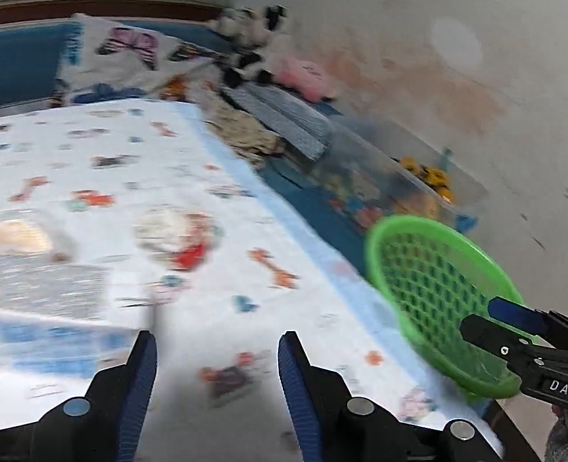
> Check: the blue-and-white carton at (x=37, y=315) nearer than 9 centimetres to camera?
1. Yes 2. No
2
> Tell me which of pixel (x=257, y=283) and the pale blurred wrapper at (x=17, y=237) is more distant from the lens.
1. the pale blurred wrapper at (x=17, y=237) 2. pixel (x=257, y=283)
2
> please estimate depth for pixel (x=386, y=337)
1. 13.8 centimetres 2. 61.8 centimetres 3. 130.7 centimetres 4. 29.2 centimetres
4
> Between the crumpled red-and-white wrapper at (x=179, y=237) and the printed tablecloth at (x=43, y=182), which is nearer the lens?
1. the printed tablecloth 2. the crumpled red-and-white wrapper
2
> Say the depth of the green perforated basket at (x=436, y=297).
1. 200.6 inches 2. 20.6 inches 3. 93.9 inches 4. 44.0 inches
2
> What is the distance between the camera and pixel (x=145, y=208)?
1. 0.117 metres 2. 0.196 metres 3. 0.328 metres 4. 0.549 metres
3
